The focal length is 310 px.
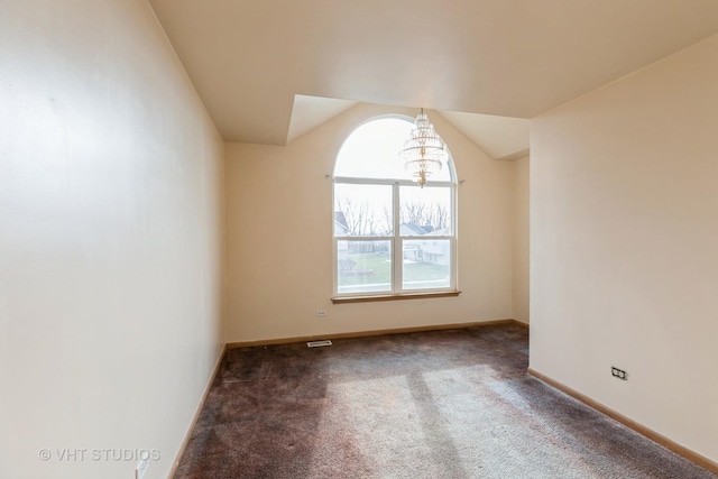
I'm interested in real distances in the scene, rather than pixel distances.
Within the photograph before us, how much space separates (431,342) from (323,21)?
3.57 m

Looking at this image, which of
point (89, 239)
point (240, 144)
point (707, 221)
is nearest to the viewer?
point (89, 239)

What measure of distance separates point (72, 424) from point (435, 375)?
2787 mm

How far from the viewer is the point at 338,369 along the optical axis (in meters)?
3.22

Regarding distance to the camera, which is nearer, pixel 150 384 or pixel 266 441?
pixel 150 384

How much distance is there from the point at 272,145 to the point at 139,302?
296cm

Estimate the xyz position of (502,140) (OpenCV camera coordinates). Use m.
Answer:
(1.96, -1.35, 4.29)

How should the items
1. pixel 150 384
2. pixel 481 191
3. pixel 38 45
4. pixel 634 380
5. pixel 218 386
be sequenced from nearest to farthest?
pixel 38 45, pixel 150 384, pixel 634 380, pixel 218 386, pixel 481 191

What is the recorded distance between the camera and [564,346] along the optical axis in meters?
2.73

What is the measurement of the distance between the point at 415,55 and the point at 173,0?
51.7 inches

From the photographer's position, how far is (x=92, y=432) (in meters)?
1.02

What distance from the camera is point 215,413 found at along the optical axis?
2.42 meters

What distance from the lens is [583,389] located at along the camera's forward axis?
2.56 metres

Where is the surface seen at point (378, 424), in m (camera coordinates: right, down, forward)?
(0.14, 1.34, 2.28)

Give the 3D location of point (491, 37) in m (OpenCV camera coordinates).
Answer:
(0.75, -1.14, 1.77)

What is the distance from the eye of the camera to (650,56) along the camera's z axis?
6.50 feet

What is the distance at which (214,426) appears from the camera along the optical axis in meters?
2.25

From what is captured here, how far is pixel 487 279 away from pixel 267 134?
12.2 ft

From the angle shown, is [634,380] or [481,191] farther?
[481,191]

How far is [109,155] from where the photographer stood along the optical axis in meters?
1.13

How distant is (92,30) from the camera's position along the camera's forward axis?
1.02 meters

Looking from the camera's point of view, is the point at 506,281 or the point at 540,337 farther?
the point at 506,281

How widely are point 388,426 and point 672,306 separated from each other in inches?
79.4
